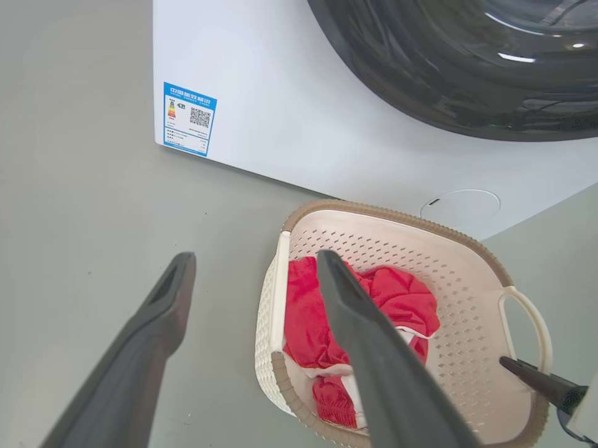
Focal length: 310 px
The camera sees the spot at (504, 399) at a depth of thirty-five centimetres.
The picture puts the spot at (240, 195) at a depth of forty-eight centimetres.
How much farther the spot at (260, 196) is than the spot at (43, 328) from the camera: nineteen centimetres.
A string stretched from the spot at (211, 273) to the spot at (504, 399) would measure thirty-eight centimetres.
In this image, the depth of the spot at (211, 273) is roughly forty-one centimetres.
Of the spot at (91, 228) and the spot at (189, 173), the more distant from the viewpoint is the spot at (189, 173).
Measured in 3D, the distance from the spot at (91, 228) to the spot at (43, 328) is thirteen centimetres.
